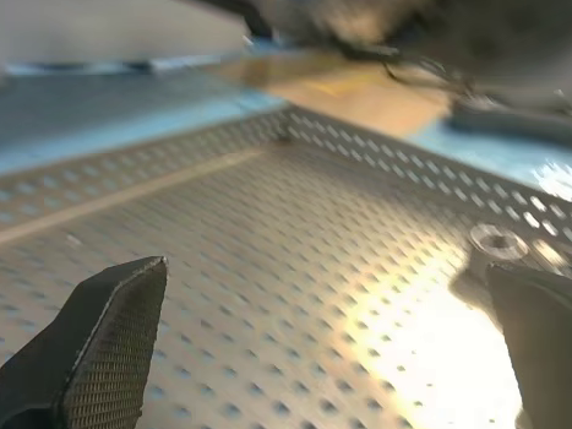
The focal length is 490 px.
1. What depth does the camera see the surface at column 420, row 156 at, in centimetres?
39.7
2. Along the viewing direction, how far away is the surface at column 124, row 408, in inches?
3.0
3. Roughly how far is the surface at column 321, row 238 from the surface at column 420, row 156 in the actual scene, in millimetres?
136
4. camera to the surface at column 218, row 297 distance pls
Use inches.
9.8
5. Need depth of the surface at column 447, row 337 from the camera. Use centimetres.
24.6
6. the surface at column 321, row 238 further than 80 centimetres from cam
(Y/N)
N
